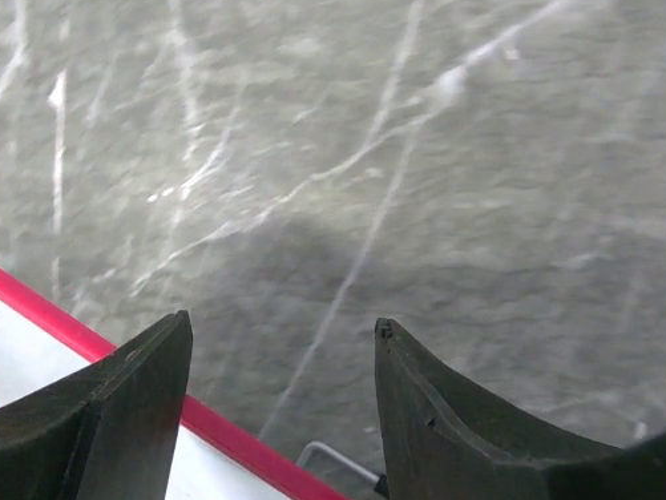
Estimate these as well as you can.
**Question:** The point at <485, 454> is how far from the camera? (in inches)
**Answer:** It's roughly 2.4 inches from the lens.

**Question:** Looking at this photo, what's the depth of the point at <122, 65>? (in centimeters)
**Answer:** 33.1 centimeters or so.

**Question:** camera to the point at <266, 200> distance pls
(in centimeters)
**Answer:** Roughly 31.5 centimeters.

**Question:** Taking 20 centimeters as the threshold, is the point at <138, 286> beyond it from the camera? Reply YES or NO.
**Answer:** YES.

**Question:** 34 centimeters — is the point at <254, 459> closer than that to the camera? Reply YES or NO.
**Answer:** YES.

